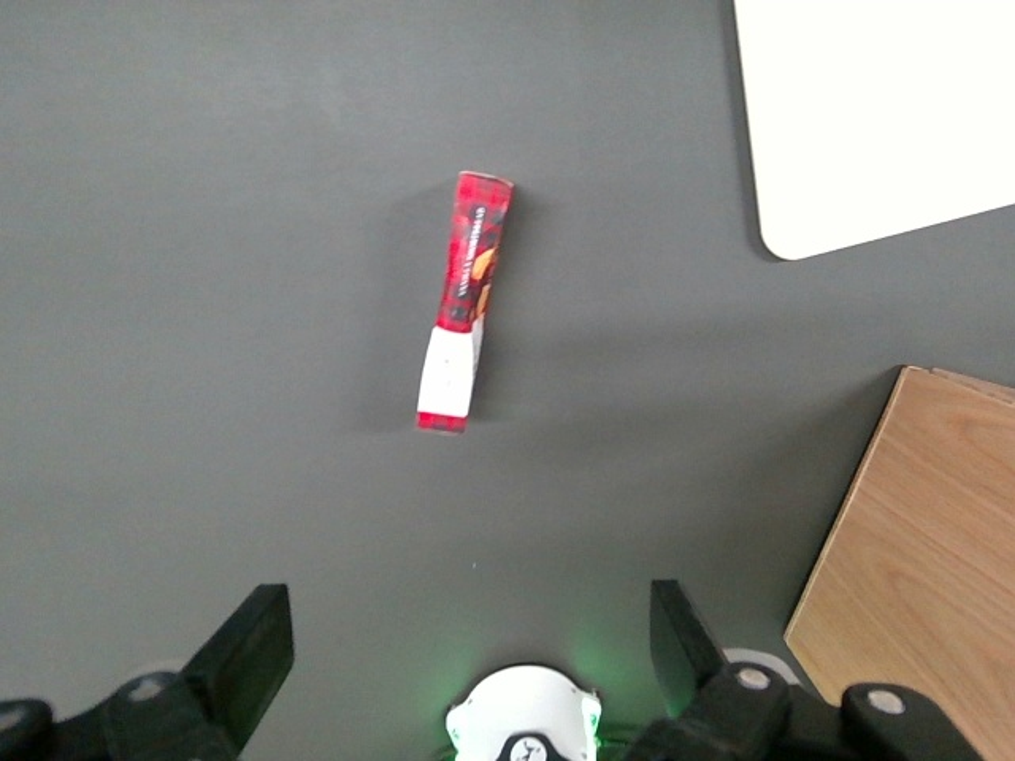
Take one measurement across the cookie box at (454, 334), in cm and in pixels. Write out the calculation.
Actual span: about 21.1 cm
Endpoints: (436, 429), (487, 175)
Span in pixels = sqrt((487 - 436)^2 + (429 - 175)^2) = 259 px
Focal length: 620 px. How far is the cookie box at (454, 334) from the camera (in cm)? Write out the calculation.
Distance = focal length * actual span / span in pixels = 620 * 21.1 / 259 = 50.5 cm
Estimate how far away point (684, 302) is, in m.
0.603
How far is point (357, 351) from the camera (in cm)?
60.4
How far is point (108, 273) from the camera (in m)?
0.571
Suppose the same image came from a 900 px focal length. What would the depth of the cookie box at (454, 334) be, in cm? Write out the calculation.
Distance = focal length * actual span / span in pixels = 900 * 21.1 / 259 = 73.3 cm
